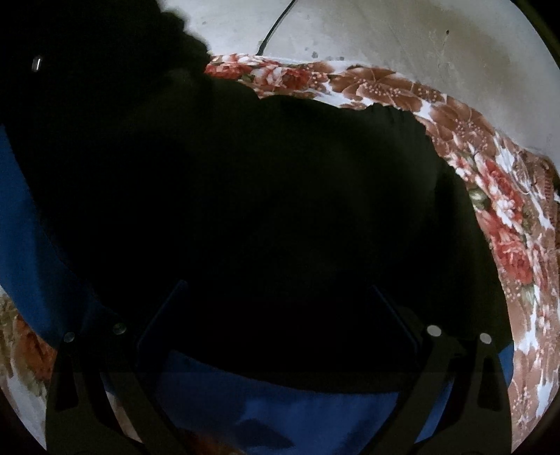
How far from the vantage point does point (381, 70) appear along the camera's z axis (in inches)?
14.16

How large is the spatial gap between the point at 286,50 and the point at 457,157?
0.458 meters

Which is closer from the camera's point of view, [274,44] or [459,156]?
[459,156]

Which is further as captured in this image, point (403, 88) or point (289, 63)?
point (289, 63)

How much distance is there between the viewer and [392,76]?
0.350 metres

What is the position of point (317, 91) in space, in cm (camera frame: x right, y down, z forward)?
(7.5, -27.8, 37.1)

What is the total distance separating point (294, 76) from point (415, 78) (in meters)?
0.304

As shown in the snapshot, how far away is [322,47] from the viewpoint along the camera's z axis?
37.5cm

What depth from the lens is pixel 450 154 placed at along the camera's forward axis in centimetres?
28.2

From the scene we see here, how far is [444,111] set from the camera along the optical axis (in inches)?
12.40

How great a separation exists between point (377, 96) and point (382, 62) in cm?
13.0

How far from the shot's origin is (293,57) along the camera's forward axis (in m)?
0.412

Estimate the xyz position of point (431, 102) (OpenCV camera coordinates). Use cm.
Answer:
(33.3, -27.5, 32.3)

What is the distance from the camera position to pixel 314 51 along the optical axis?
0.388 metres

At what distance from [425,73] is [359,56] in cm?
17.2

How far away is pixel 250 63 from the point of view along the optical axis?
39.4 centimetres
